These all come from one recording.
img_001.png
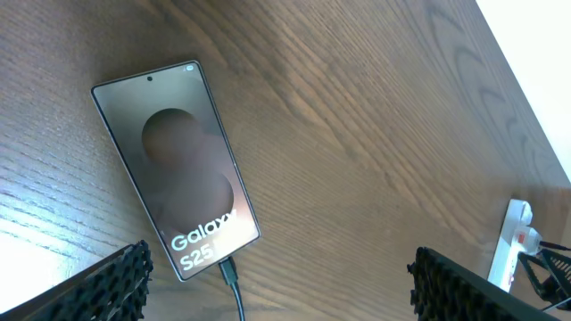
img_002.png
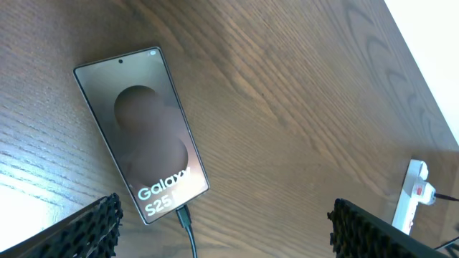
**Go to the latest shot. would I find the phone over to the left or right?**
left

